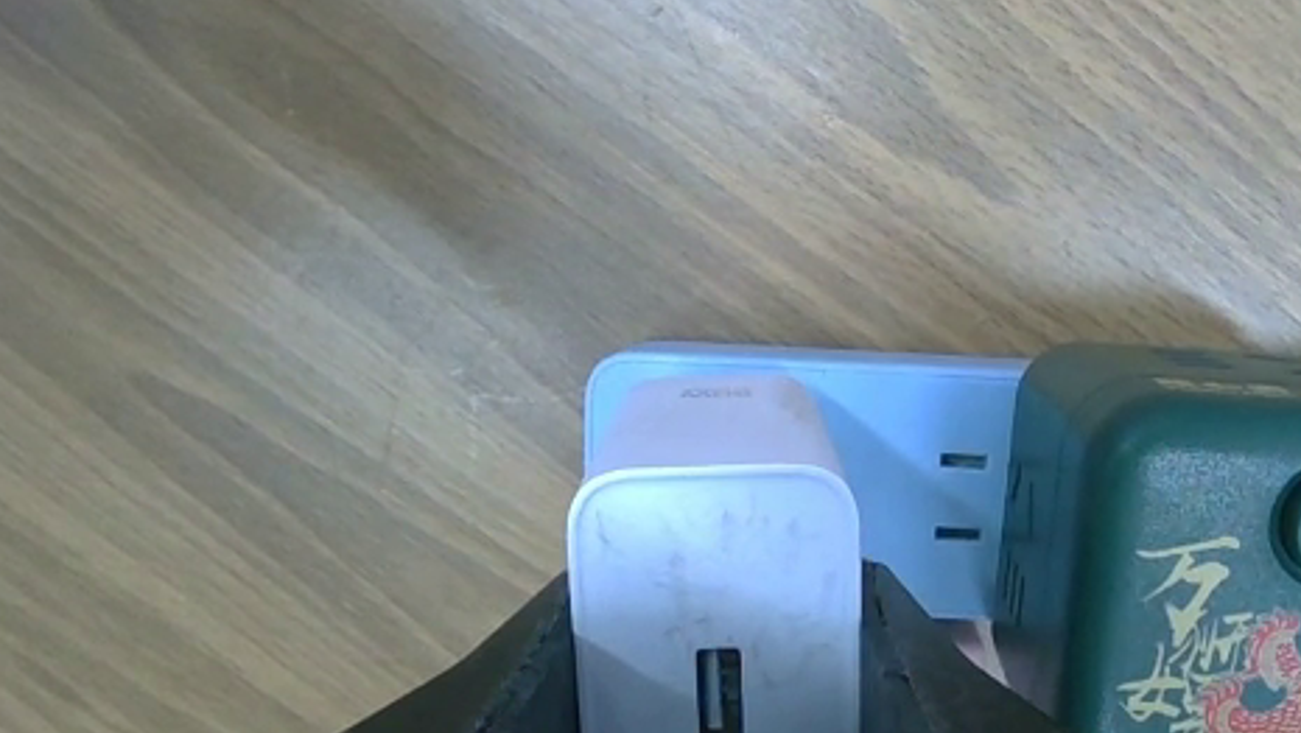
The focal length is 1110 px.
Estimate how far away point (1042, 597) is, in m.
0.15
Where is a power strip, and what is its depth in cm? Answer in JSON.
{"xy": [944, 474], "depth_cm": 18.6}
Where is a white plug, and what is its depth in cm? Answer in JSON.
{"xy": [712, 709], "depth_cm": 12.4}
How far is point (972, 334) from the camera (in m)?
0.21
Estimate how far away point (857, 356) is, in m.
0.19
